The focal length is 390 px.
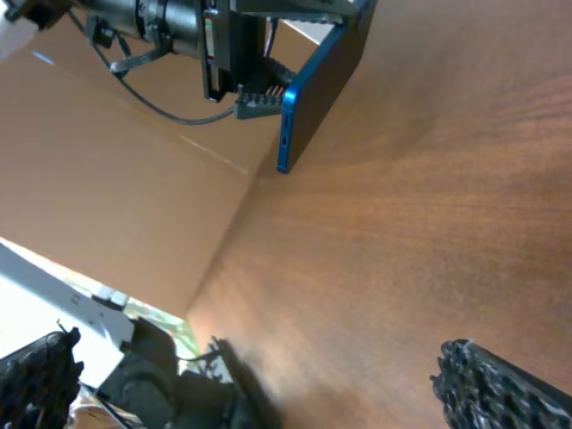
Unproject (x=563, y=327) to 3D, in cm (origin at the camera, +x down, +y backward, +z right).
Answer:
(5.8, -20.8, 14.3)

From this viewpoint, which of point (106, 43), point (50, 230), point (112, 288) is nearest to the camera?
point (106, 43)

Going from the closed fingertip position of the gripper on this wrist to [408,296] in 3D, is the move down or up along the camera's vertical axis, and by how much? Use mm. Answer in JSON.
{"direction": "down", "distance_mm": 31}

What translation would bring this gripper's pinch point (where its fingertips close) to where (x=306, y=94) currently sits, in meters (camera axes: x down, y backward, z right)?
(-0.108, -0.145, 0.019)

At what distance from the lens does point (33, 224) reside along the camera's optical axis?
0.839 metres

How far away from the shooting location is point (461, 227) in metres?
0.301

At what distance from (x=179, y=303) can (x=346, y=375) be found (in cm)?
70.8

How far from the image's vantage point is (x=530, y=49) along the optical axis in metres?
0.326

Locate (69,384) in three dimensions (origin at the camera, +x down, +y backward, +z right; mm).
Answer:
(40, -88, -51)

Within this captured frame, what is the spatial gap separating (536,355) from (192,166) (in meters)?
0.854

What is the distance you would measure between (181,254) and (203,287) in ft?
0.345

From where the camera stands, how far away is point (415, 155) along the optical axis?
40.3 cm

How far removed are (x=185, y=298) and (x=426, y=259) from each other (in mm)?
764

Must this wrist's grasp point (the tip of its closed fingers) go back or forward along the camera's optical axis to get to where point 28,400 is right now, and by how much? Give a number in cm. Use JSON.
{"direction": "back", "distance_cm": 2.1}

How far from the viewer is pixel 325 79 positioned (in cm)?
26.4

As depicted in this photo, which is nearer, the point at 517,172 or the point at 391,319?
the point at 517,172

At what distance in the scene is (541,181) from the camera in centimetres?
26.0

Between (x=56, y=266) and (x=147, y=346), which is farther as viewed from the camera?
(x=56, y=266)

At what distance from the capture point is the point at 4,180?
2.672 ft

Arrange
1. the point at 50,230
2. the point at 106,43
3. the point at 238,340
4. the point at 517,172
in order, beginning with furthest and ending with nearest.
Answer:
the point at 50,230 → the point at 238,340 → the point at 106,43 → the point at 517,172

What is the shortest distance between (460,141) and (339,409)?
25.3 cm

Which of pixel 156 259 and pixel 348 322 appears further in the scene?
pixel 156 259

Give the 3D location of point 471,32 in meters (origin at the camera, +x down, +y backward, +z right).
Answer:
(-0.192, -0.418, 0.195)

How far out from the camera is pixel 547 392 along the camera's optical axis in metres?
0.068

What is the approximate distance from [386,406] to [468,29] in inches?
15.30

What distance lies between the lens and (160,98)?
937 millimetres

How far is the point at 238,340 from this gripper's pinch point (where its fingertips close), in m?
0.509
